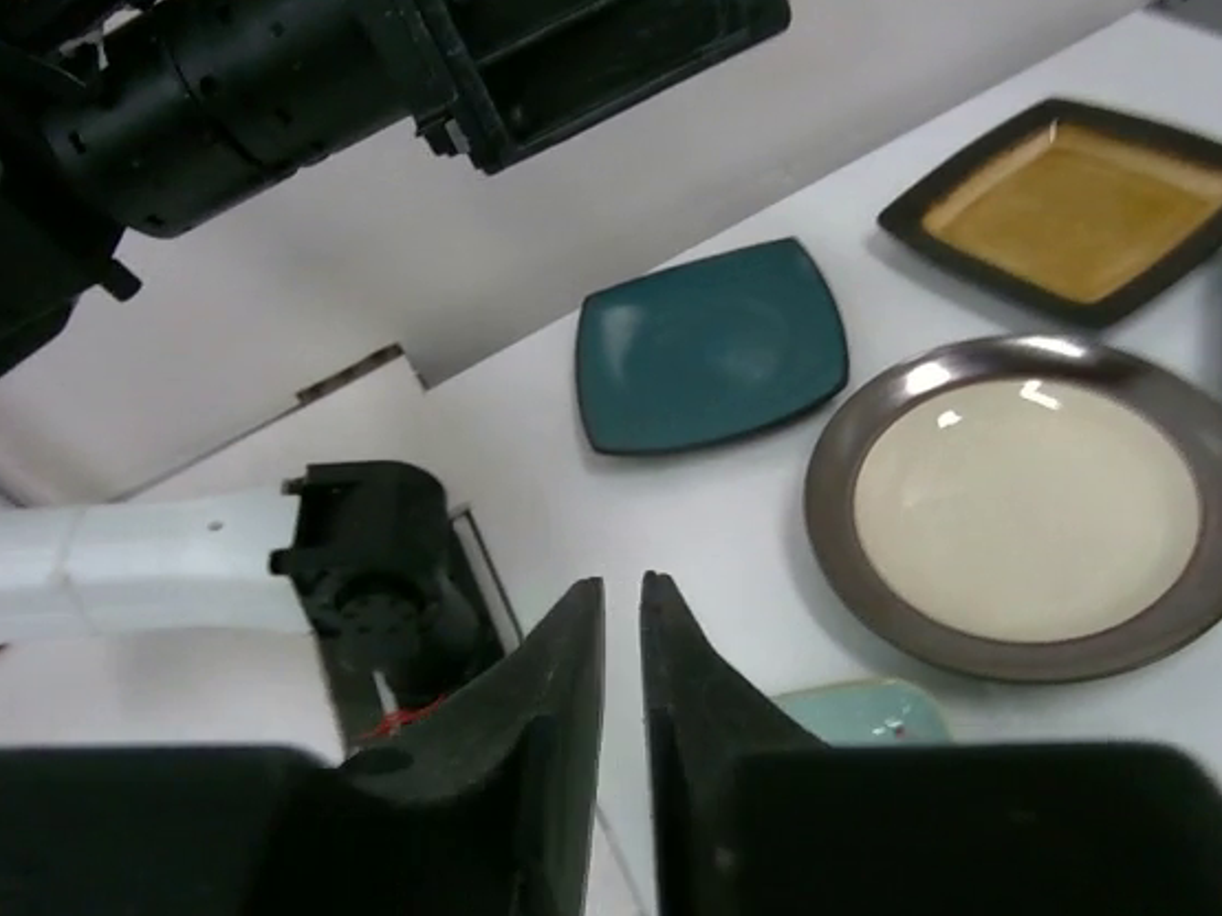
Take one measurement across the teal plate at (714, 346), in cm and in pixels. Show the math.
Actual span ≈ 18.7 cm
Edge pixels: (574, 391), (839, 316)
Apparent span = √((839 - 574)² + (391 - 316)²) = 275 px
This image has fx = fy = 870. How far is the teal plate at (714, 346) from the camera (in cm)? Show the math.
Distance = focal length × actual span / apparent span = 870 × 18.7 / 275 = 59.2 cm
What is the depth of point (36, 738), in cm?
57.3
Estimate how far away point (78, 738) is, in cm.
56.2
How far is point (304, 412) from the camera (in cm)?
70.3
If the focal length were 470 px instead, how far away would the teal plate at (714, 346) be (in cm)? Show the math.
Distance = focal length × actual span / apparent span = 470 × 18.7 / 275 = 32.0 cm
